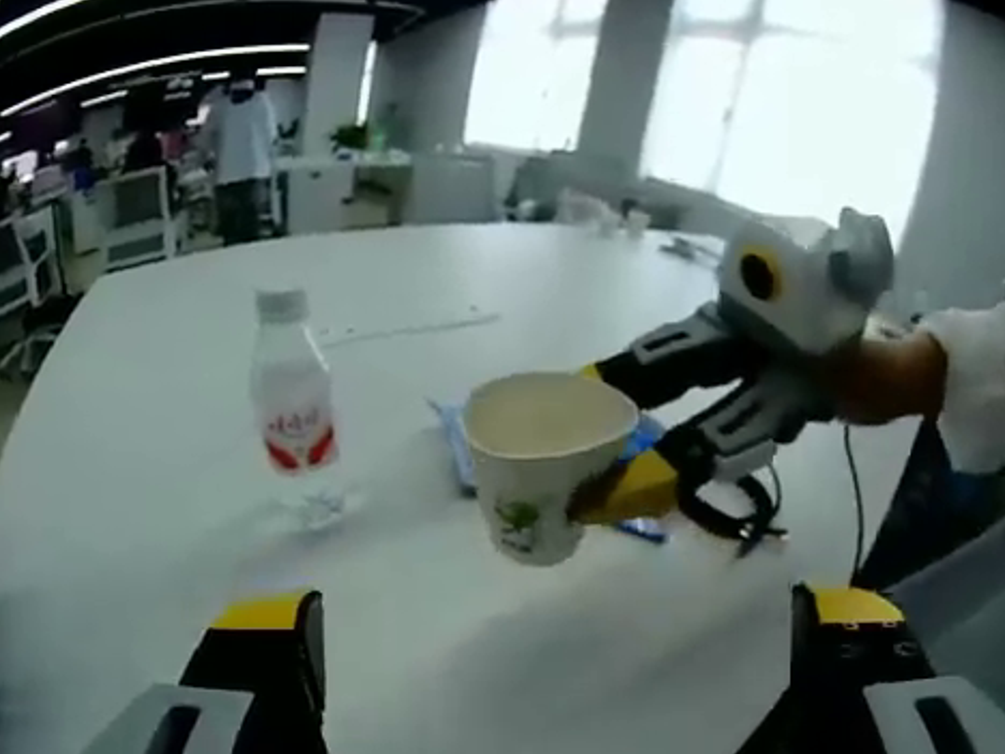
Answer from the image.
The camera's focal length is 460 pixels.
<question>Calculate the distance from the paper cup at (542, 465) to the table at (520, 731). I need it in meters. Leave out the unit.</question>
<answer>0.161</answer>
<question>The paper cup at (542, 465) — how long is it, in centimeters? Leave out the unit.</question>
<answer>9.2</answer>
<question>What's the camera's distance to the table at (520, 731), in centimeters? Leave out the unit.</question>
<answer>20.5</answer>
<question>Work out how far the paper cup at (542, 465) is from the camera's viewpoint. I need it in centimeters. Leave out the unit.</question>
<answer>18.0</answer>
